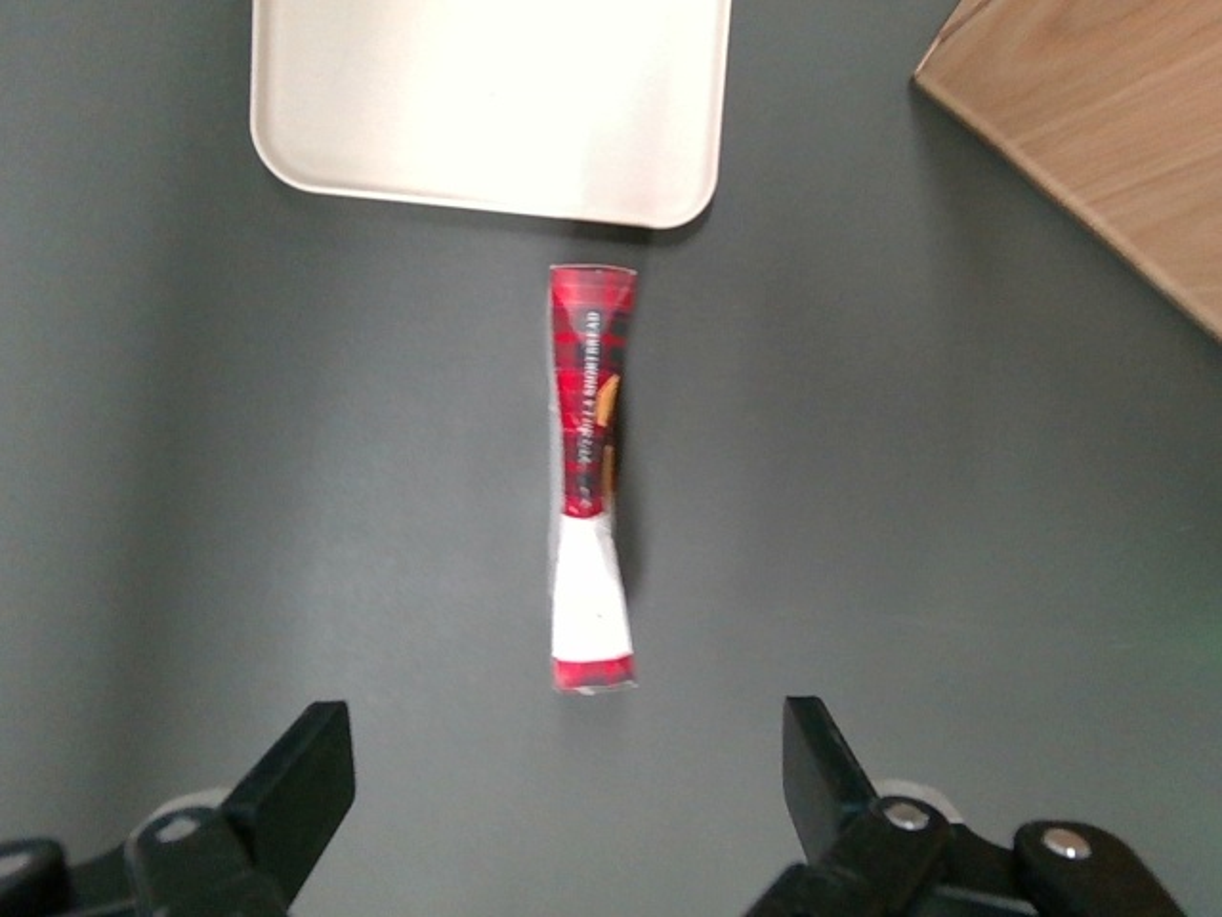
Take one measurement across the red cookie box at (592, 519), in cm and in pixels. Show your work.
Physical size: about 20.7 cm
Opposite edges: (592, 266), (592, 692)
Size in pixels = 692 - 266 = 426 px
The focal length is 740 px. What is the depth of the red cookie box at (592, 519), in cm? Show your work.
Depth = focal length * physical size / size in pixels = 740 * 20.7 / 426 = 36.0 cm
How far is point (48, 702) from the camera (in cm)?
43.1
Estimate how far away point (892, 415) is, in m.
0.48
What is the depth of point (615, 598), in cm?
36.2
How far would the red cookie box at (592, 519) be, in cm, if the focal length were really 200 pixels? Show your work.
Depth = focal length * physical size / size in pixels = 200 * 20.7 / 426 = 9.7 cm
